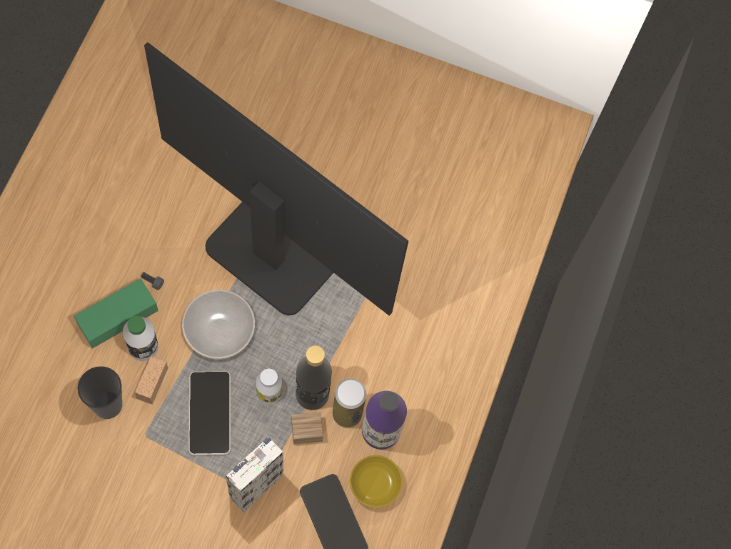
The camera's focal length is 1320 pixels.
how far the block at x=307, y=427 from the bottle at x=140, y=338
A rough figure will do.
1 foot.
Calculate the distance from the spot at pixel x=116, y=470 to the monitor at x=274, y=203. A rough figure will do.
2 feet.
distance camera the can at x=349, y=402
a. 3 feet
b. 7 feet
b.
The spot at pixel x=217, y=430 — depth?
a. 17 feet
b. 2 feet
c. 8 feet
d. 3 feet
c.
